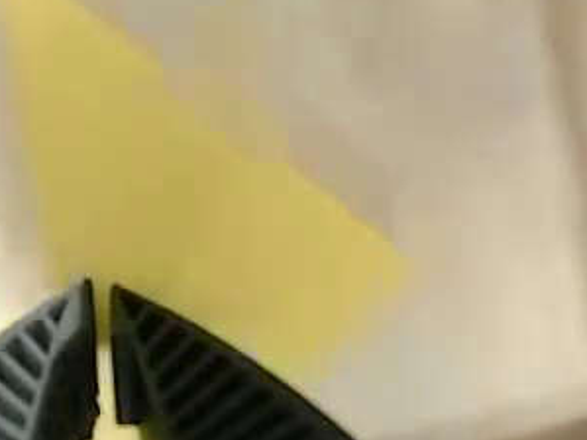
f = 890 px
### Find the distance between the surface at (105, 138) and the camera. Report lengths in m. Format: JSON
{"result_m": 0.101}

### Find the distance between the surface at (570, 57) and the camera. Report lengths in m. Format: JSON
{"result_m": 0.100}

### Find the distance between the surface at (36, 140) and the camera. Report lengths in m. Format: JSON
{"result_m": 0.100}

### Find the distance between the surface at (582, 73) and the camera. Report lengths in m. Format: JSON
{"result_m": 0.100}

